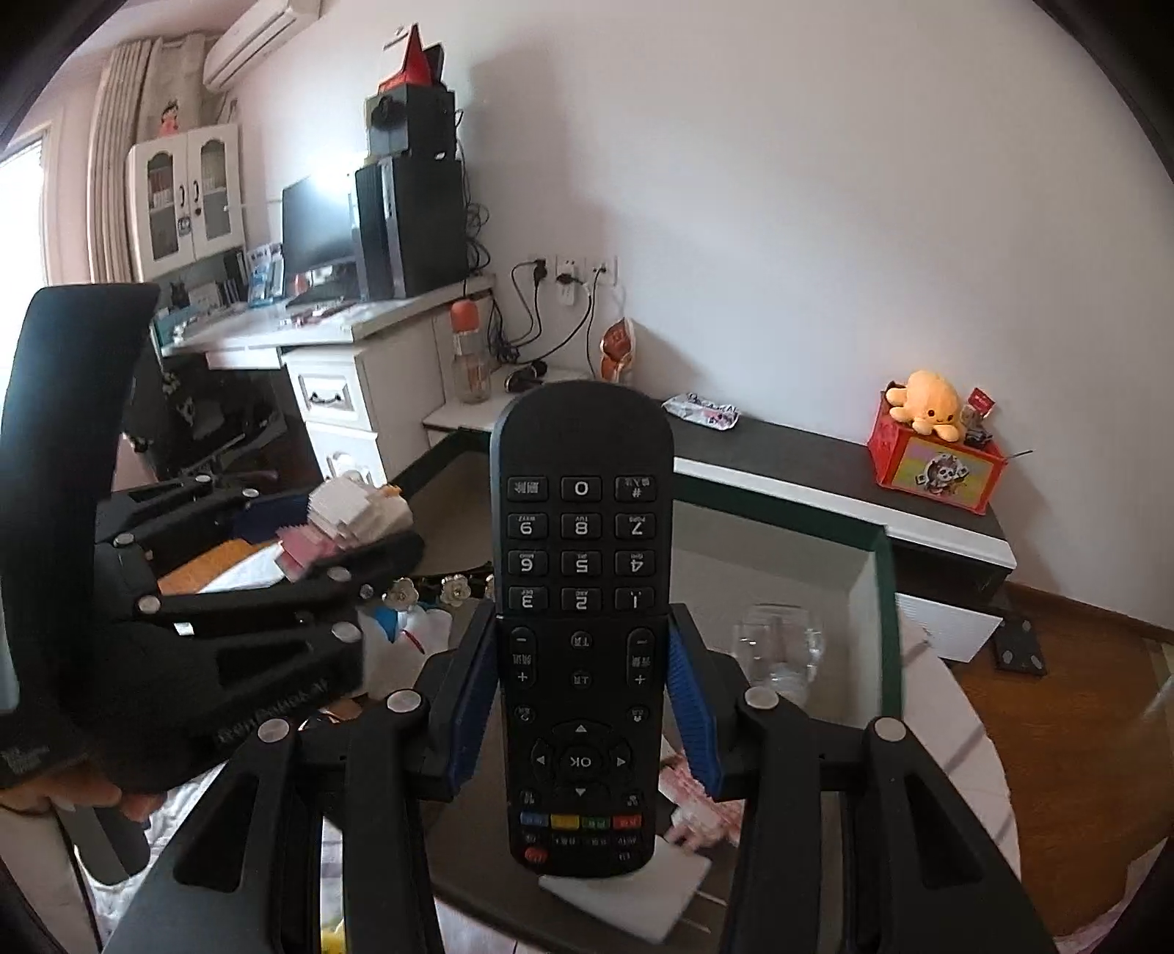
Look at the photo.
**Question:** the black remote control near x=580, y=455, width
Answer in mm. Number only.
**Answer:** 40

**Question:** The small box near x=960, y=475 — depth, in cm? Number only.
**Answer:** 75.6

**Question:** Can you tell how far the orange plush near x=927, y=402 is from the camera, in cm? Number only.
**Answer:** 73.7

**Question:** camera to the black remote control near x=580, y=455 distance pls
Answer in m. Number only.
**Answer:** 0.106

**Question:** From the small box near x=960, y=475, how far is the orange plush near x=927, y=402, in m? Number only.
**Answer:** 0.196

